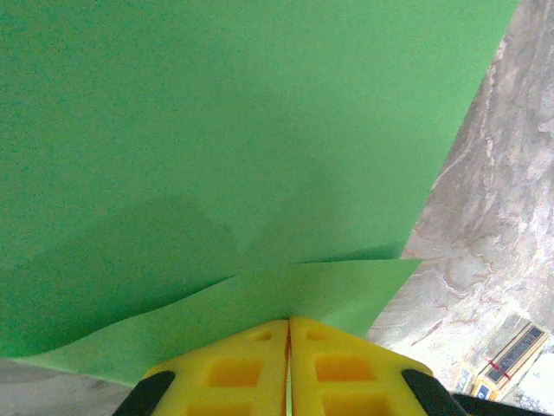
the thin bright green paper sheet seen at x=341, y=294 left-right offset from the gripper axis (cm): 1.6 to the right
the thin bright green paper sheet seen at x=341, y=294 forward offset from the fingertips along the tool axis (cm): 0.9
